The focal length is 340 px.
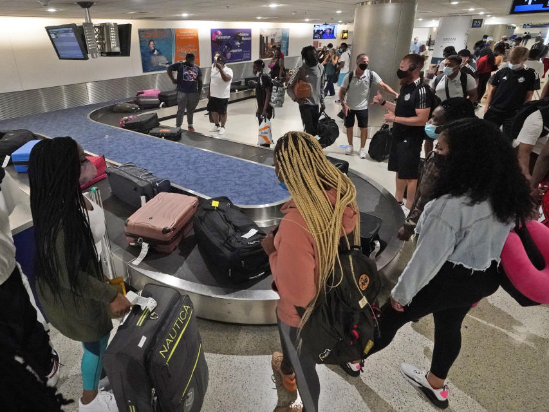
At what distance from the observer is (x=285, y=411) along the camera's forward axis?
2.06m

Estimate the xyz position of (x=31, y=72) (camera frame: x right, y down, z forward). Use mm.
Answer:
(-6720, -3689, 9423)

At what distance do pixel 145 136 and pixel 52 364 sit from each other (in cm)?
559

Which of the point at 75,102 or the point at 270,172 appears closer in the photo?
the point at 270,172

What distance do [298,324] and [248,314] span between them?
4.13ft

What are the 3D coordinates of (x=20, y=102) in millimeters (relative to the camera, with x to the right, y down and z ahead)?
(-6865, -2814, 9235)

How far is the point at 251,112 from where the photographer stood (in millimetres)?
10827

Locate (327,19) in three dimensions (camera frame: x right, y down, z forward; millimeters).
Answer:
(2516, -8886, 16283)

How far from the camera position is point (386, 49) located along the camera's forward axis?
7014 millimetres

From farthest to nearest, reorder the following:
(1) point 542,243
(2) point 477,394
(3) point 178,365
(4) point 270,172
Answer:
(4) point 270,172 > (2) point 477,394 > (3) point 178,365 > (1) point 542,243

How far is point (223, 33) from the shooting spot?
14.9 meters

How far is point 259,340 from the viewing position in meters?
2.68

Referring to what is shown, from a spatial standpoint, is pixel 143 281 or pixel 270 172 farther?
pixel 270 172

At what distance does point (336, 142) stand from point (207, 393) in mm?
6331

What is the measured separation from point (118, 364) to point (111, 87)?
1171 centimetres

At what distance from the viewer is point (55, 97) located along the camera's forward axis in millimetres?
9884

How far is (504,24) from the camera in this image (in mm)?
22077

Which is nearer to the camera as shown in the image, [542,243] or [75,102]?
[542,243]

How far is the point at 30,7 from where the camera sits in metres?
6.35

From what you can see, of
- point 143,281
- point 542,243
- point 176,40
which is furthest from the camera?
point 176,40

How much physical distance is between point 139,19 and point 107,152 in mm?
8122

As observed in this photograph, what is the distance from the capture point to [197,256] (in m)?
3.28

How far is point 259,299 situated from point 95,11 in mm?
8134
